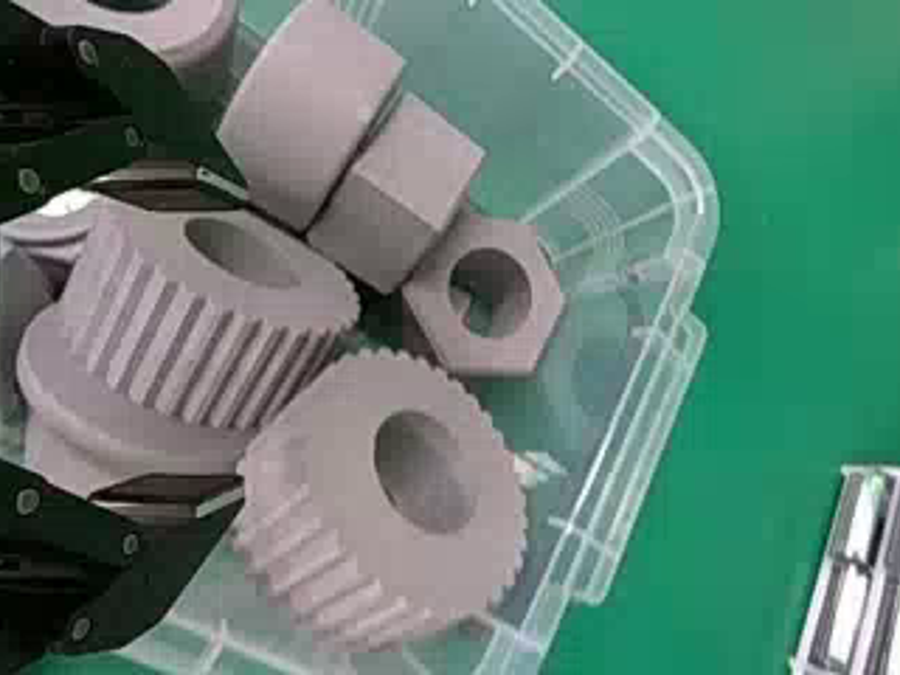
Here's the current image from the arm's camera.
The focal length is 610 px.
the gray block near (381, 226), width 4.7 cm.
width of the gear near (381, 538)? 10.5 cm.
Where along the depth axis is the hex nut near (487, 262), counting from the camera? 35.2 cm.
Could you work out the distance between the gear near (381, 538) and the gray block near (381, 226)? 14.2 cm.
The length of the gray block near (381, 226) is what? 8.4 cm.
